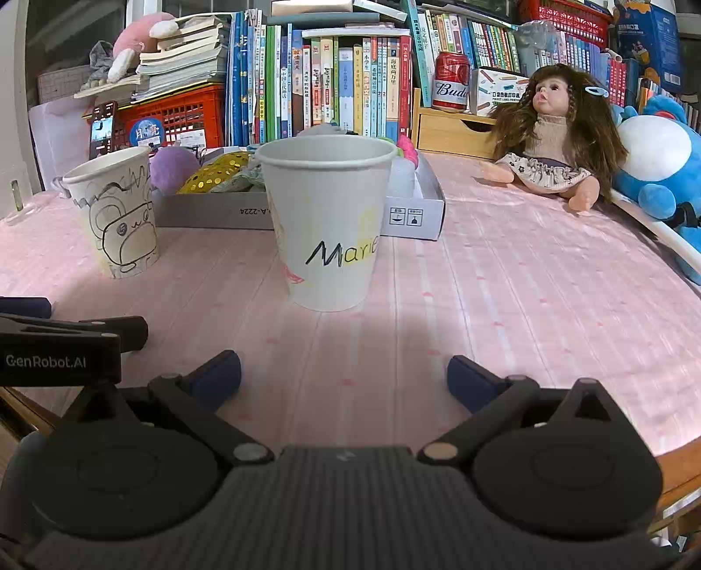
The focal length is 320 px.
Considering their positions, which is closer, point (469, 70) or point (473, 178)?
point (473, 178)

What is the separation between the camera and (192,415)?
0.066 m

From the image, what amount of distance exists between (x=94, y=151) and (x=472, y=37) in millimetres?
830

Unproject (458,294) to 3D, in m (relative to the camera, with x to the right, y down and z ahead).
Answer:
(0.075, 0.010, 0.208)

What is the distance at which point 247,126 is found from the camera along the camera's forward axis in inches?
22.76

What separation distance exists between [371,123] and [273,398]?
588mm

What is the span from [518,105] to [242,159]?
0.448 m

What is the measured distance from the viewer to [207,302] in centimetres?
19.4

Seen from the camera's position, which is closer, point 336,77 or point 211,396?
point 211,396

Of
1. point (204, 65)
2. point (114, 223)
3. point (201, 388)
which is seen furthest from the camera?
point (204, 65)

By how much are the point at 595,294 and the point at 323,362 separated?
220 millimetres

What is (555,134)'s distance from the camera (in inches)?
15.01

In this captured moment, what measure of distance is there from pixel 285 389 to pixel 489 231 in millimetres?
241

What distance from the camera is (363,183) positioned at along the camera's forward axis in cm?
14.7

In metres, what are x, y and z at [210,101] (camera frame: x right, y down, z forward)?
(-0.260, -0.340, 0.523)

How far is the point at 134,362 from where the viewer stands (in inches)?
5.87

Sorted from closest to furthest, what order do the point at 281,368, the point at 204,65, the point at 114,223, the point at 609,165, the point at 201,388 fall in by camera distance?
the point at 201,388
the point at 281,368
the point at 114,223
the point at 609,165
the point at 204,65

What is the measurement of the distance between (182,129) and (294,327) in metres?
0.592

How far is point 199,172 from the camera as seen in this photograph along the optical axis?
0.291m

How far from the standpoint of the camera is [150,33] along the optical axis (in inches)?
17.53

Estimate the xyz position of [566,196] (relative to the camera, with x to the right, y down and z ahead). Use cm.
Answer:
(31.3, -11.7, 37.9)

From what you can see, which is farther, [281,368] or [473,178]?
[473,178]

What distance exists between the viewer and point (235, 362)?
0.128m
